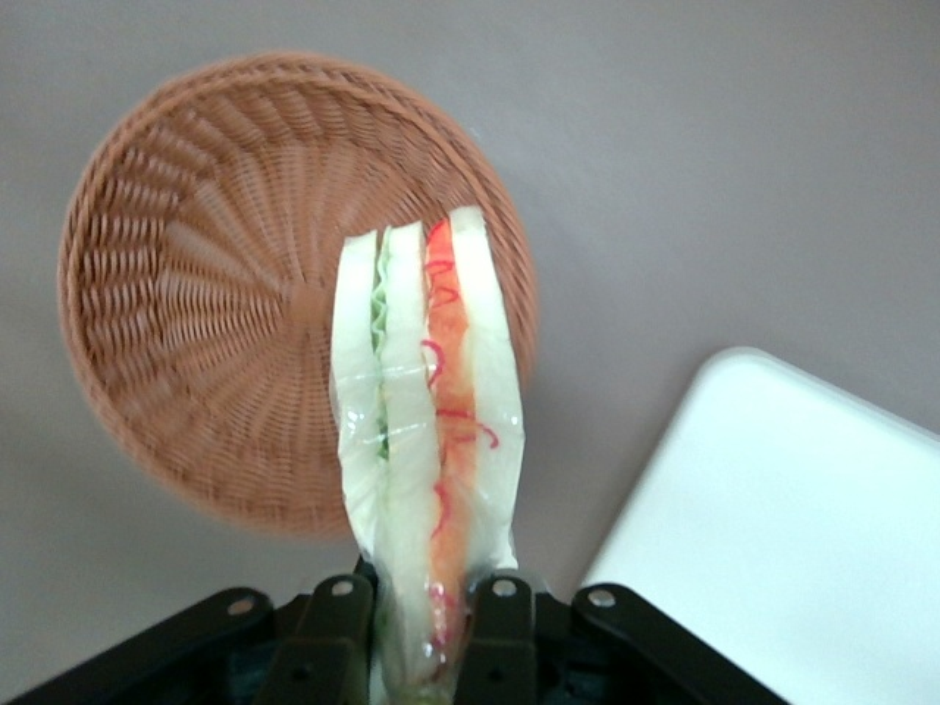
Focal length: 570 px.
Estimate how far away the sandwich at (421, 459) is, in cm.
13.1
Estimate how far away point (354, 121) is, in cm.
34.6
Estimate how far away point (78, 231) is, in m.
0.338
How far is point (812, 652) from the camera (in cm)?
43.5
